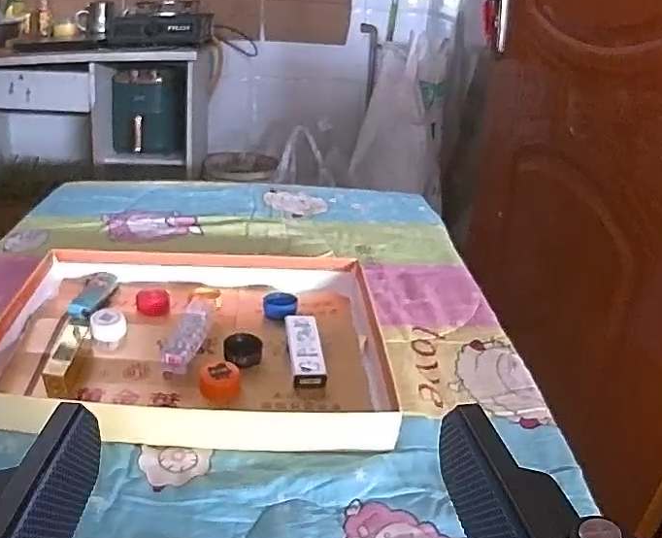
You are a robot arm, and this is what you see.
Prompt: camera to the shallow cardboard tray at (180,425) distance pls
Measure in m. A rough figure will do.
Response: 0.36 m or so.

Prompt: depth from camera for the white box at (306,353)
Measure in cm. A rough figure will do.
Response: The depth is 46 cm.

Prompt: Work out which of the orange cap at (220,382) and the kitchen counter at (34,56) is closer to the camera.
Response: The orange cap is the nearer one.

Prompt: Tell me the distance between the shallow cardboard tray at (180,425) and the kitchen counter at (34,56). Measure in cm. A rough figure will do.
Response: They're about 172 cm apart.

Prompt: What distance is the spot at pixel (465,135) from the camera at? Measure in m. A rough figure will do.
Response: The camera is 1.82 m from the spot at pixel (465,135).

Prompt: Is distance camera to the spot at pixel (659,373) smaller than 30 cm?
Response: No.

